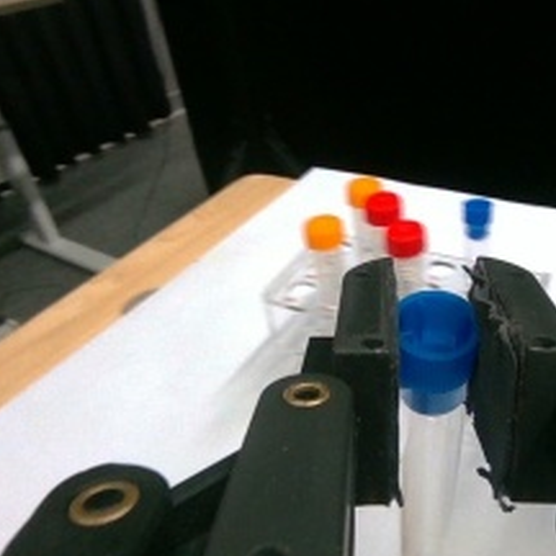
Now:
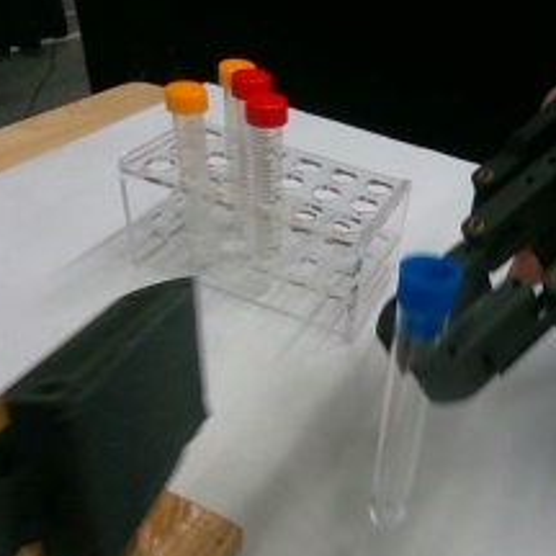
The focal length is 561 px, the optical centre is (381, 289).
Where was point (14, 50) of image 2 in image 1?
[129, 136]
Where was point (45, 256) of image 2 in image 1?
[202, 380]
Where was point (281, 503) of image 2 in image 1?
out of view
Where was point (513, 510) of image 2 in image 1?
out of view
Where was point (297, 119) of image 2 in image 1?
[407, 194]
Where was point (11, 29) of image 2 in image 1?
[125, 120]
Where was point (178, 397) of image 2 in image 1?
on the gripper
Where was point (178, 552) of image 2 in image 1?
out of view
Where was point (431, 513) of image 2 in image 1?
out of view
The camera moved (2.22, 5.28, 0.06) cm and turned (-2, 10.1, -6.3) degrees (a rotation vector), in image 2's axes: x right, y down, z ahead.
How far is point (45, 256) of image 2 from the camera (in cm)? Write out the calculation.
Same point in image 1: (202, 380)
Lens distortion: small
With the camera's turn undone = (202, 380) rotated by (2, -10.1, 6.3) degrees = (78, 339)
Shift in y = 339 - 256 = 83 px
Pixels from centre = 339 - 289 = 50 px
Depth = (focal length * move down - pixels from centre * move ahead) / shift = (561 * 5.28 - 50 * 0.06) / 83 = (2962.08 - 3) / 83 = 2959.08 / 83 = 35.7 cm
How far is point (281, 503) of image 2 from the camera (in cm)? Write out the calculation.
Same point in image 1: out of view, so can't triangulate
Estimated depth ≈ 24.7 cm
